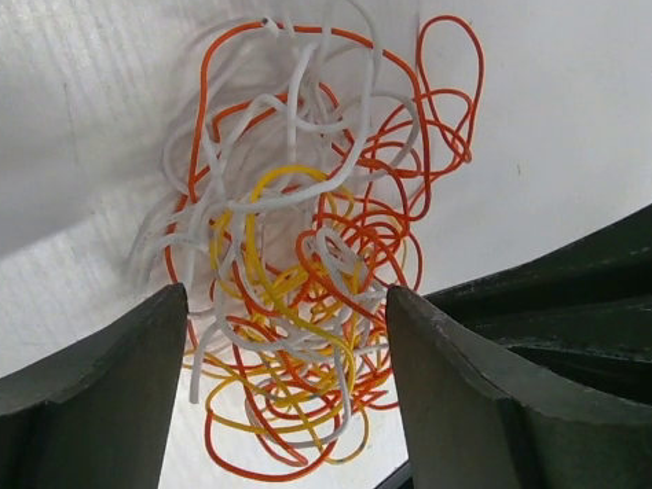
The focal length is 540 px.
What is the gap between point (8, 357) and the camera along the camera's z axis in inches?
6.39

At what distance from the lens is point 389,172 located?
22.4 centimetres

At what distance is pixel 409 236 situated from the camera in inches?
10.46

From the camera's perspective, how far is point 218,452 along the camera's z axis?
24.1cm

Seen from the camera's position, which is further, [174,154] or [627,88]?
[627,88]

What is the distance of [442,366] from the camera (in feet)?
0.310

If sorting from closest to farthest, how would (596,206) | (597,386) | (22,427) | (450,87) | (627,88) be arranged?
(22,427)
(597,386)
(450,87)
(627,88)
(596,206)

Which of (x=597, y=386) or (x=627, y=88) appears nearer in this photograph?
(x=597, y=386)

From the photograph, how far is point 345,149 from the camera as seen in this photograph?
21.7 centimetres

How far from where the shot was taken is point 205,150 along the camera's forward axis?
17.4cm

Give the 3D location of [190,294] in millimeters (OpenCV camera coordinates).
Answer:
(-51, 19, 197)

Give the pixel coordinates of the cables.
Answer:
(301, 287)

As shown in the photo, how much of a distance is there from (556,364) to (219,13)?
14.0 centimetres

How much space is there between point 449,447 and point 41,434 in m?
0.062

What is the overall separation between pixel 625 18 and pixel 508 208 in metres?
0.136

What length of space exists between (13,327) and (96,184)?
0.169 feet

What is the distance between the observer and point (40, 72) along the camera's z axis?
139 millimetres

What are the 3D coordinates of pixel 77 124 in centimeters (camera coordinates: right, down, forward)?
(-7.2, -3.5, 15.0)
